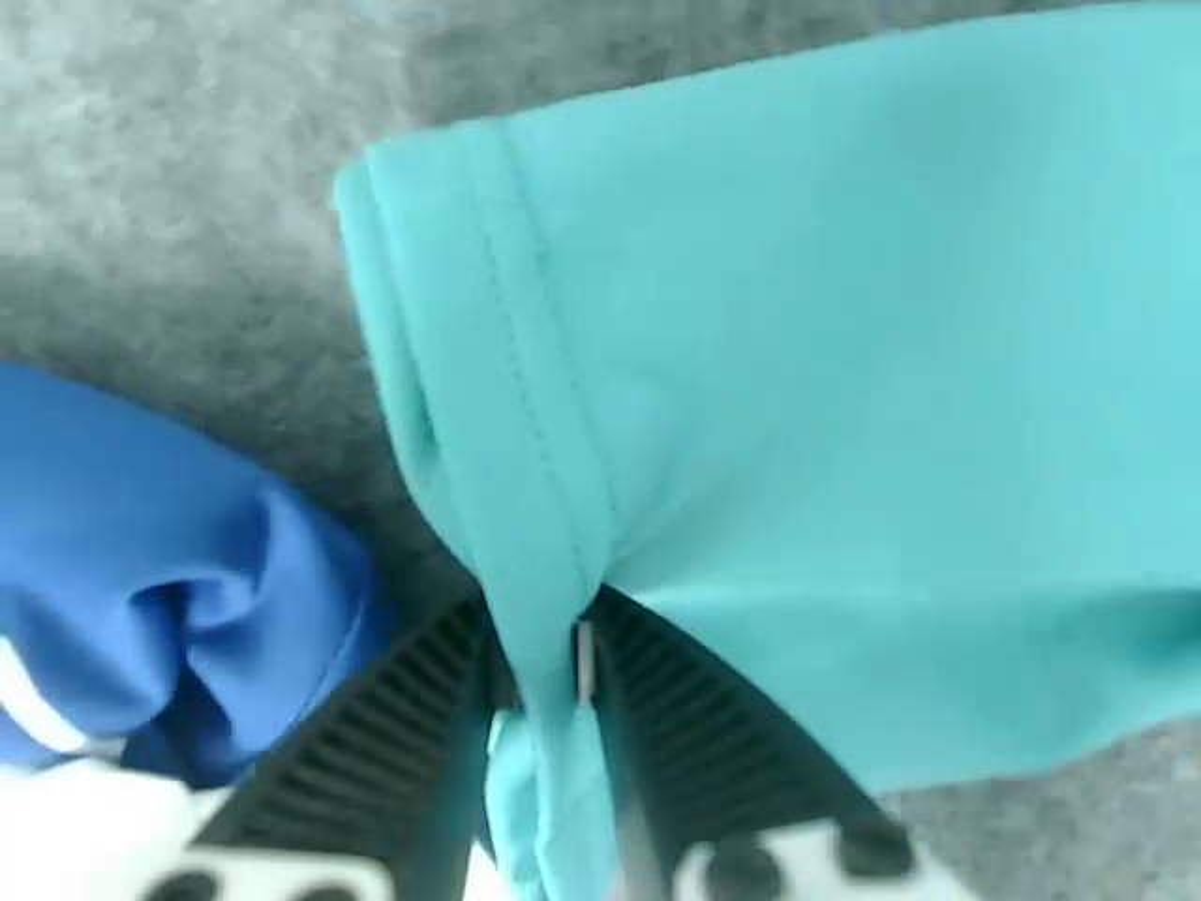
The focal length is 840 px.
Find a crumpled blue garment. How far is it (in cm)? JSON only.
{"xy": [171, 601], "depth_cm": 12.3}
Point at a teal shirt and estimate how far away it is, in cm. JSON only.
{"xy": [845, 376], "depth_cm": 13.8}
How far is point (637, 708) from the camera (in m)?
0.102
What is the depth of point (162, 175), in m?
0.146
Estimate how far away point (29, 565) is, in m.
0.119
